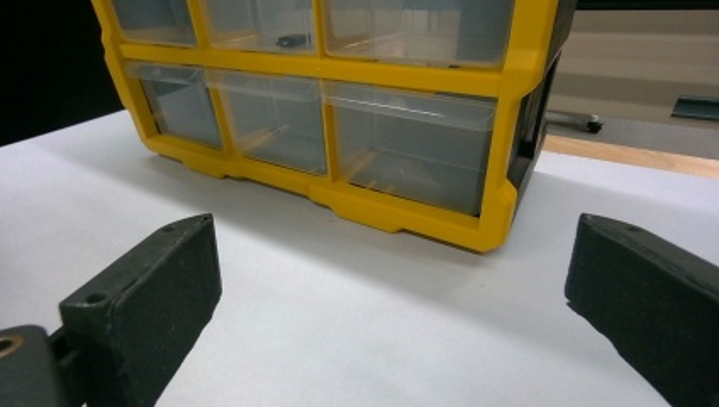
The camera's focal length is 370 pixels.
Which has the larger distance to the camera, the point at [148, 175] or the point at [17, 234]? point at [148, 175]
Please identify which of the point at [194, 285] and the point at [55, 219] is nearest the camera. point at [194, 285]
Could you estimate how far the point at [414, 236] is from the camera (cm)? Leave out the unit. 27.1
From where the camera sits, does the point at [453, 312] lie nearer than the point at [277, 68]? True or false? True
what is distance between the point at [453, 312] and the point at [17, 234]
Give it in cm. Leave out the unit. 34.9
Determine the distance from the point at [55, 219] to the point at [194, 285]. Give it in cm. Leave out the unit. 33.2
